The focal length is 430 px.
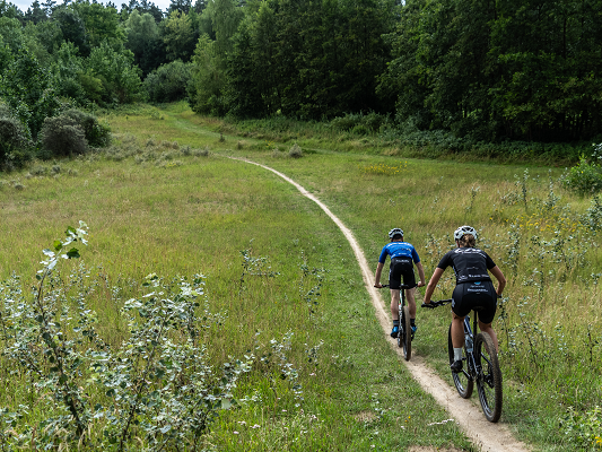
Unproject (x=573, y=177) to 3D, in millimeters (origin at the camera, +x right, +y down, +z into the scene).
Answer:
(11339, -2000, 17923)

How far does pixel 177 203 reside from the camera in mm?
19554

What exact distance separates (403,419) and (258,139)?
132 ft

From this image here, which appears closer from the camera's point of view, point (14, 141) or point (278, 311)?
point (278, 311)

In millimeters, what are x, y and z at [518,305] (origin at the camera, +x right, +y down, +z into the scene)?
(3880, 1417, 7659)

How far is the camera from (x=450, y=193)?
19.1m

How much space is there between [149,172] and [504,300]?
2481 centimetres

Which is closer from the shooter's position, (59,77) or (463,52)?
(463,52)

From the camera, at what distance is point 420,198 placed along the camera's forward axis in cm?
1946

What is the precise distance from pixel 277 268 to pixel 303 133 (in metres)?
31.4

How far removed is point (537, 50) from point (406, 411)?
2904 cm

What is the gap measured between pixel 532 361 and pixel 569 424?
6.29ft

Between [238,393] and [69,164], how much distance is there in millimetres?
29288

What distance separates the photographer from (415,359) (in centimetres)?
722

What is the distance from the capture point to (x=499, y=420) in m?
5.18

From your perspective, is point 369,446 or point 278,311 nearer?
point 369,446

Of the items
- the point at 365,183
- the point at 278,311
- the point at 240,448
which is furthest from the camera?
the point at 365,183

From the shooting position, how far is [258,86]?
174ft

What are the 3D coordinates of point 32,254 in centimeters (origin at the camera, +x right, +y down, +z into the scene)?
(-748, 80, 1199)

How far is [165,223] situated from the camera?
1633cm

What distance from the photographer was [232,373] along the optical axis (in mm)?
4141

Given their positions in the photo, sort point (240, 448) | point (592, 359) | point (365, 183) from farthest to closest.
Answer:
point (365, 183) → point (592, 359) → point (240, 448)

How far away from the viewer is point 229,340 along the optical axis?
7076 mm
